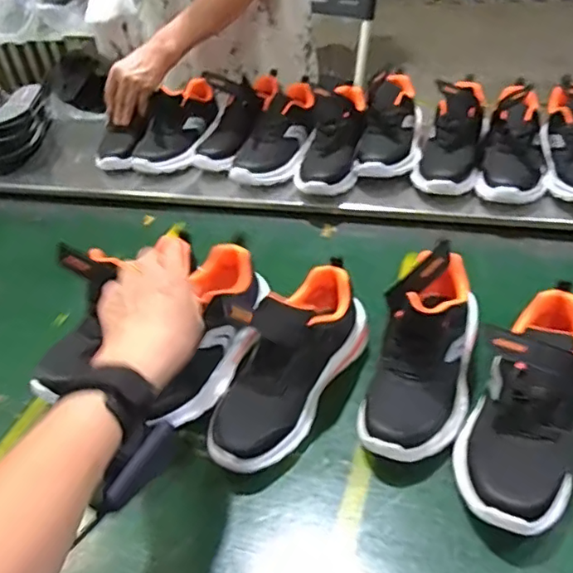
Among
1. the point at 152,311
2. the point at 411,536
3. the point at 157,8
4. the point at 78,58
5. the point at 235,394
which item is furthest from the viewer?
the point at 78,58

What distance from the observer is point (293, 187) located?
85.8 centimetres

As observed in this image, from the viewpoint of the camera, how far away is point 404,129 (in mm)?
829

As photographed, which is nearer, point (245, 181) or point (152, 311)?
point (152, 311)

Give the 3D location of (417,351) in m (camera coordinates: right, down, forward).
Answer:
(0.118, 0.058, 0.516)

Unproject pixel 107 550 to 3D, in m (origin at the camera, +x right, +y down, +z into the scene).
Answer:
(-0.147, 0.216, 0.470)

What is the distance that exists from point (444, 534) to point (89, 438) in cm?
30.1

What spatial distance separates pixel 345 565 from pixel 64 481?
0.253 metres

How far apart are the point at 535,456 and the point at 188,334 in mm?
287

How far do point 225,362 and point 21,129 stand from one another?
676 mm

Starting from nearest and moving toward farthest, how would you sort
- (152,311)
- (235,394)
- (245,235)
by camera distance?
1. (152,311)
2. (235,394)
3. (245,235)

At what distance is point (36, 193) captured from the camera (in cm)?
92.4

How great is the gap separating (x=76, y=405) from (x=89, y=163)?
2.416ft

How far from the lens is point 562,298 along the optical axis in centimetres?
52.9

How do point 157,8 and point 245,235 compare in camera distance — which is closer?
point 245,235

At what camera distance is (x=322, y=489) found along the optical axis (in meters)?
0.509

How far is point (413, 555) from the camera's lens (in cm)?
45.7

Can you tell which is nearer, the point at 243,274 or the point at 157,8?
the point at 243,274

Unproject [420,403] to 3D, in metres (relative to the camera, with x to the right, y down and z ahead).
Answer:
(0.117, 0.103, 0.503)

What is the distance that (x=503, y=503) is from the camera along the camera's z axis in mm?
444

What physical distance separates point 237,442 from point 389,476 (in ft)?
0.452

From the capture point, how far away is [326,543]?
470mm

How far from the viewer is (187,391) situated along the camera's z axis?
554 millimetres
